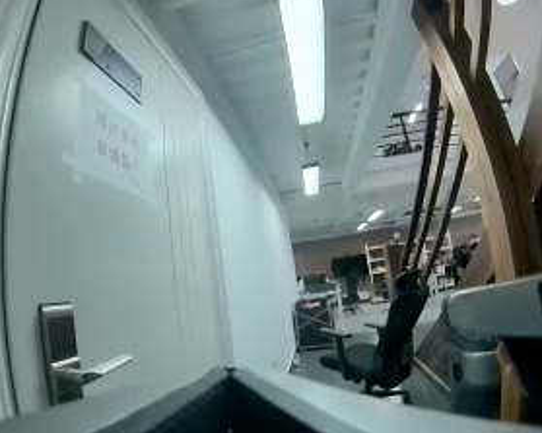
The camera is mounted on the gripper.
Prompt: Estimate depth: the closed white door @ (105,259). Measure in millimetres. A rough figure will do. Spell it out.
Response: five hundred forty-five millimetres

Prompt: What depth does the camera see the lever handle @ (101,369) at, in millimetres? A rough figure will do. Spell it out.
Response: three hundred ninety-four millimetres

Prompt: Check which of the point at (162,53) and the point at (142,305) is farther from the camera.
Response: the point at (162,53)

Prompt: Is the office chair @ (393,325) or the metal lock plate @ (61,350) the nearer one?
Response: the metal lock plate

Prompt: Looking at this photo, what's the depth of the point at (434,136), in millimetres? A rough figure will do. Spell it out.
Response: one thousand six hundred twenty-three millimetres

